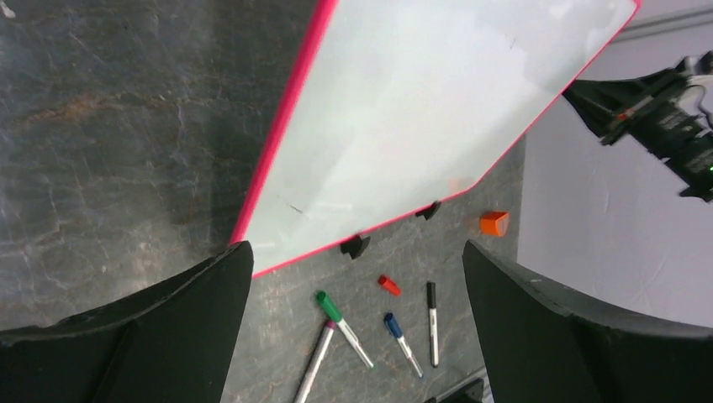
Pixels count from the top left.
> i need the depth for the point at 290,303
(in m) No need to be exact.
About 0.36 m
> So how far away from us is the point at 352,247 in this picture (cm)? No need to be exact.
About 39 cm
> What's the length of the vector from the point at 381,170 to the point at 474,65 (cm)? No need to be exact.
About 10 cm
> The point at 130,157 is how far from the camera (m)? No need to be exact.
About 0.25 m
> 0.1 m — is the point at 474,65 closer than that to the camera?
No
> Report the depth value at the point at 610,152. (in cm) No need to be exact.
About 76 cm
